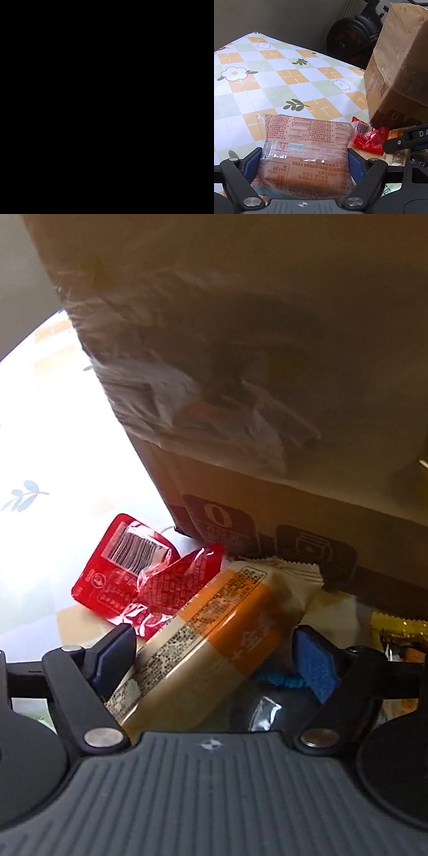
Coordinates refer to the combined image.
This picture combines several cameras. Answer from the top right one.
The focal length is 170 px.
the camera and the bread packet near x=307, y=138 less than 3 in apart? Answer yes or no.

No.

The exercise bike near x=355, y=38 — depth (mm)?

1214 mm.

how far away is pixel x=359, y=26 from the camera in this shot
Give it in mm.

1167 mm.

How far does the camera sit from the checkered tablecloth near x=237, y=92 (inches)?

10.8 in.

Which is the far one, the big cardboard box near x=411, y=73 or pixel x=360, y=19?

Pixel x=360, y=19.

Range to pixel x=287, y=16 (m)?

1.095 m.

